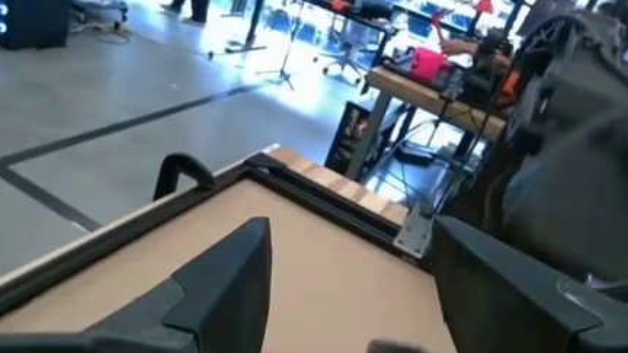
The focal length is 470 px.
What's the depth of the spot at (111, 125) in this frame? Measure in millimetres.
It's roughly 2815 millimetres from the lens.
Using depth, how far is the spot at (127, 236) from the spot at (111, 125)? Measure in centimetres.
I'd say 244.4 centimetres.
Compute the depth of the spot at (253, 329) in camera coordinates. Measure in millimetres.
The camera is 88 millimetres from the spot at (253, 329).
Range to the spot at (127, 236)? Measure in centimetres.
Approximately 61.2 centimetres.
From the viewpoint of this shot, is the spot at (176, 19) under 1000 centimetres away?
Yes
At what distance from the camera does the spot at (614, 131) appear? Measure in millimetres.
About 225 millimetres from the camera.
